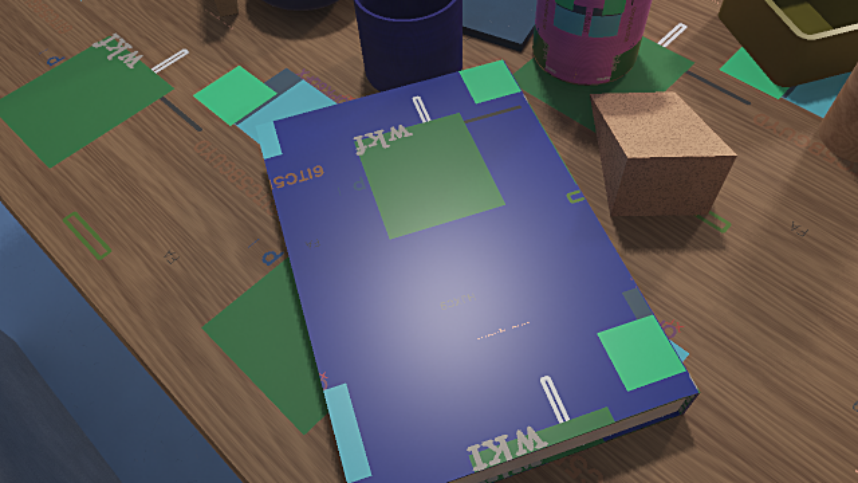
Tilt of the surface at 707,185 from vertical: 0°
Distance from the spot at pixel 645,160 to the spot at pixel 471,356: 0.128 m
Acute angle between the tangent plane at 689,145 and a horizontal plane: 27°
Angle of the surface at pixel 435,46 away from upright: 0°
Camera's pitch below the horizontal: 56°
